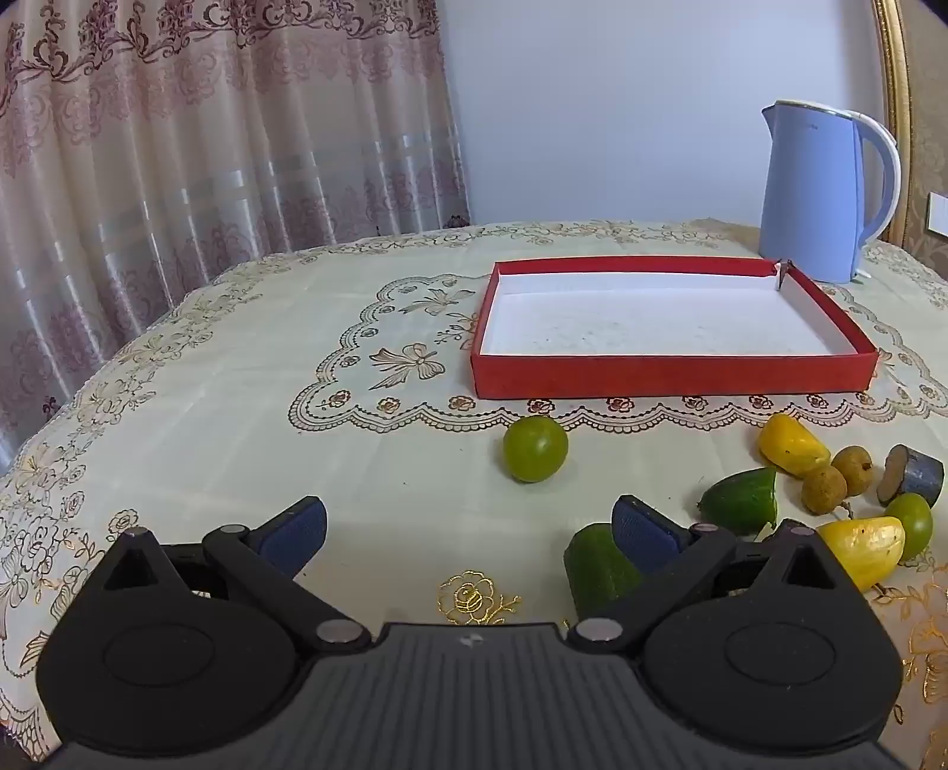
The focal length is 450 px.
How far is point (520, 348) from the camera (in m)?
0.346
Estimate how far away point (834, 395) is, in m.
0.249
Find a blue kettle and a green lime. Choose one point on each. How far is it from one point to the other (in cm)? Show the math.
Blue kettle: at (814, 225), depth ≈ 39.5 cm
Green lime: at (534, 442), depth ≈ 22.3 cm
Offset in the image plane ≈ 45.6 cm
Depth offset = 39.5 - 22.3 = 17.2 cm
Straight-line distance = √(offset in the image plane² + depth offset²) = √(45.6² + 17.2²) = 48.7 cm
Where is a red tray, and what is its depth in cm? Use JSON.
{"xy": [567, 327], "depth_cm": 36.6}
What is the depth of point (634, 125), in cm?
101.2
